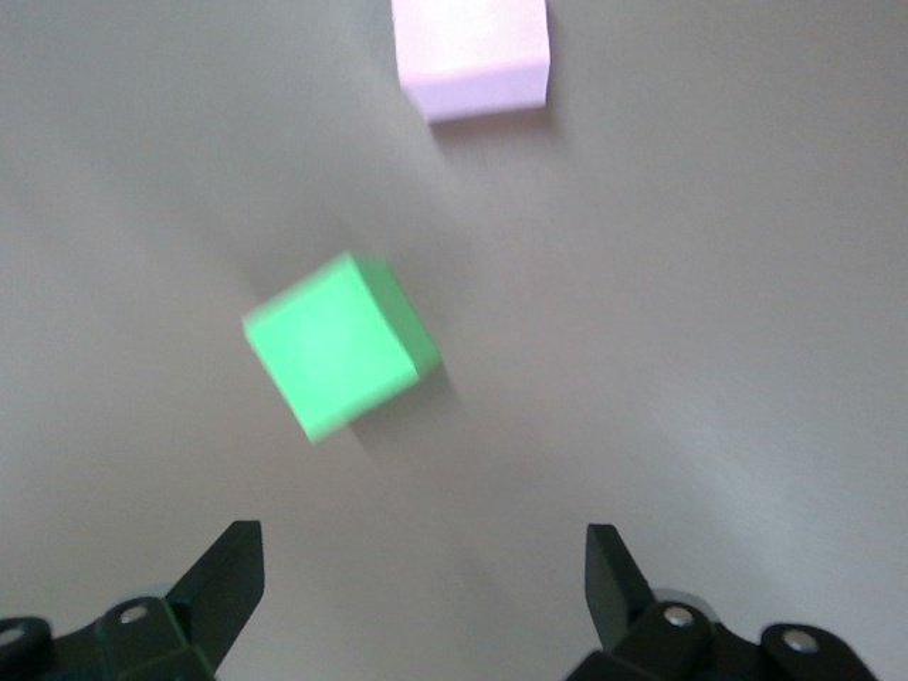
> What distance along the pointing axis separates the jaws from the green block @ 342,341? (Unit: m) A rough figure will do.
Approximately 0.09 m.
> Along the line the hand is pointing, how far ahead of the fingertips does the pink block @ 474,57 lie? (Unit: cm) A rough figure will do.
Approximately 8 cm.
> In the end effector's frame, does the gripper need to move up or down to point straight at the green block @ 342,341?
Up.
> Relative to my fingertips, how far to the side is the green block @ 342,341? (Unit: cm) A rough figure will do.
Left 4 cm.
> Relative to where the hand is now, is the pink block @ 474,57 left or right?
Right.
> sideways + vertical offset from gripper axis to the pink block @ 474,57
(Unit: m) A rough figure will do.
Right 0.02 m, then up 0.17 m.
